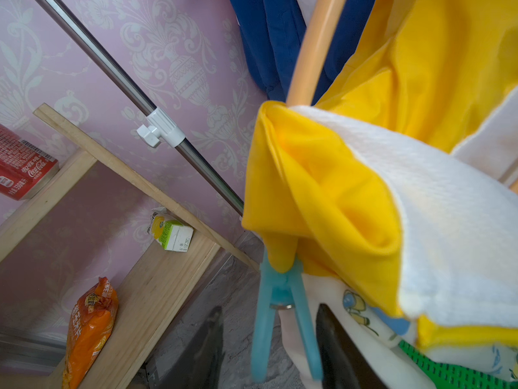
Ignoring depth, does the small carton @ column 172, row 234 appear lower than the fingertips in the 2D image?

no

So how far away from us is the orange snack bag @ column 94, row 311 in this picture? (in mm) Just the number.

357

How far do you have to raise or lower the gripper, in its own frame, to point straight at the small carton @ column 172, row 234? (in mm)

down 148

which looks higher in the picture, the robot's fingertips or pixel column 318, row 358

the robot's fingertips

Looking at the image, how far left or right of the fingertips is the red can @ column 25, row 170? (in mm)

left 301

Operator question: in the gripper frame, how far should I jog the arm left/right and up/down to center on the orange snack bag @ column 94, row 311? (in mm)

left 288, down 238

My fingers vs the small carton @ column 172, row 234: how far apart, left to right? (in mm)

left 172

